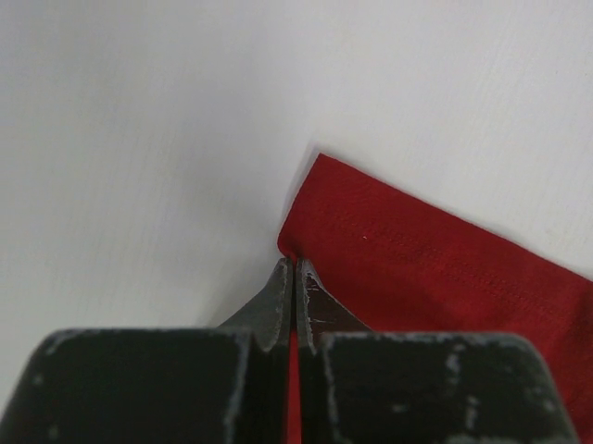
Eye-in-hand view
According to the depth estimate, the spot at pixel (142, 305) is 0.154 m from the camera.
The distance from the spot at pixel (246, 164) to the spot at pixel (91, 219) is 0.068 m.
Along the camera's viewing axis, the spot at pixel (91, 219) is 0.147 m out.
